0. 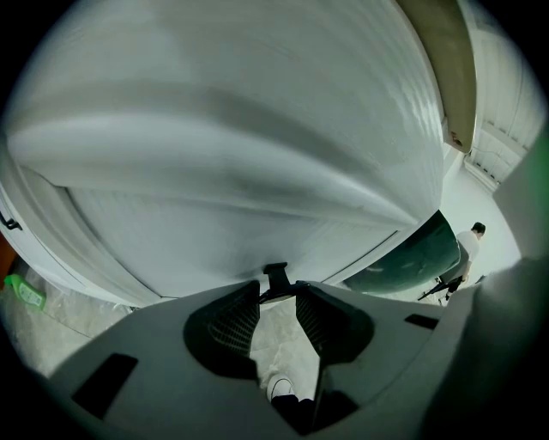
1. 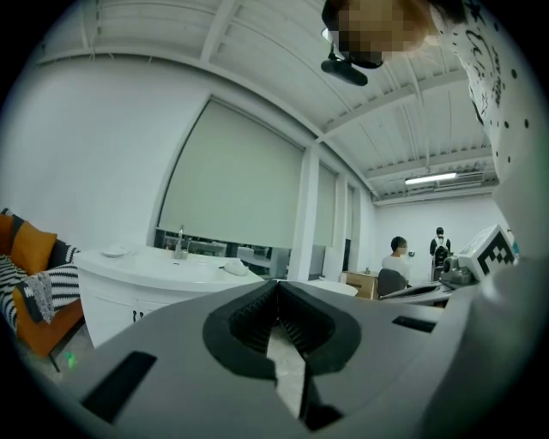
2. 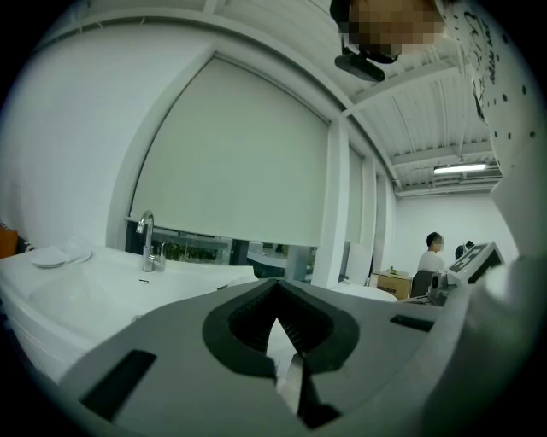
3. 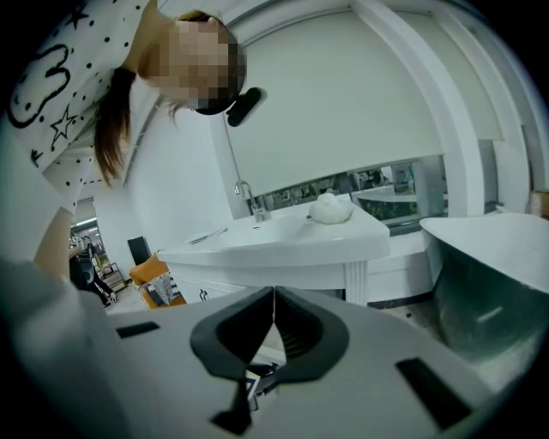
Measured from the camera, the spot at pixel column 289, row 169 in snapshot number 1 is 174.7 centimeters away.
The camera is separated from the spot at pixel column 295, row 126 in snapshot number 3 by 75.1 centimeters.
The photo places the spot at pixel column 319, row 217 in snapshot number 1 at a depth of 209.4 centimeters.
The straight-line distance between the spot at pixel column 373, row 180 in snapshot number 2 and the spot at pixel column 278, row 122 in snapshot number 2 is 177.6 centimeters.
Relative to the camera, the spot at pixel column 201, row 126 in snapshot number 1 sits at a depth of 108.4 centimeters.
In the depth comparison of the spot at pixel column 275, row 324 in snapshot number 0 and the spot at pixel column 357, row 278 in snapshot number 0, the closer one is the spot at pixel column 275, row 324 in snapshot number 0.
